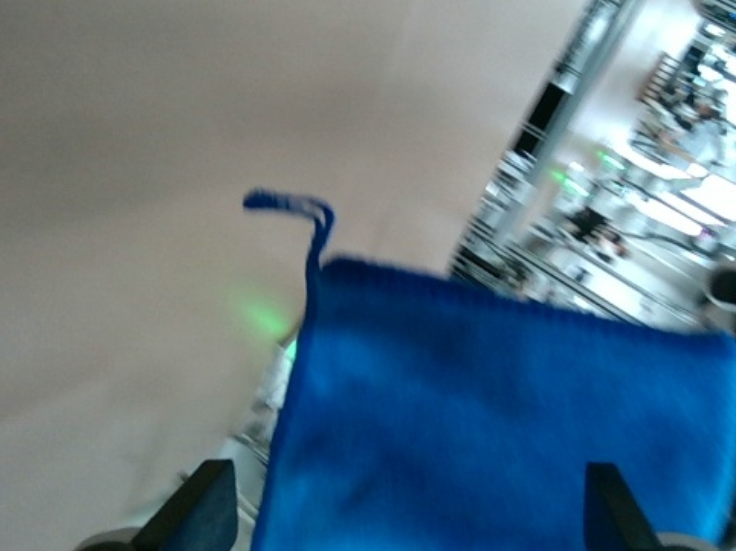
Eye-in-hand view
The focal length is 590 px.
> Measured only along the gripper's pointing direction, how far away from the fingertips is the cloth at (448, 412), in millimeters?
22 mm.
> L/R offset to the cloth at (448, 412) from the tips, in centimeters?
Right 1.0 cm.
